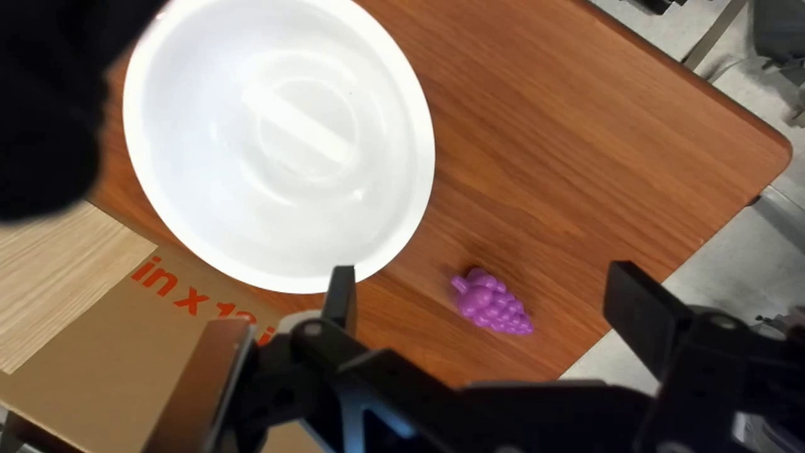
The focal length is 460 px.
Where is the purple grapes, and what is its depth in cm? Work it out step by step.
Position in the image: (492, 305)
Edge pixels: (473, 323), (507, 289)
Apparent size = √((507 − 473)² + (323 − 289)²) = 48 px
Actual size ≈ 3.9 cm
Depth = focal length × actual size / apparent size = 460 × 3.9 / 48 = 37.4 cm
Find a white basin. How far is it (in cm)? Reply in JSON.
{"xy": [282, 151], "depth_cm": 36.9}
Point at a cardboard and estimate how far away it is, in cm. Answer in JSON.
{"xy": [138, 352], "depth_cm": 36.6}
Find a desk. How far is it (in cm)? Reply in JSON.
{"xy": [566, 170], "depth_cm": 33.9}
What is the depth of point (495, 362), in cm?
41.9
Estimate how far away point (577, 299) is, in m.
0.380
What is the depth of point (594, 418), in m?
0.087
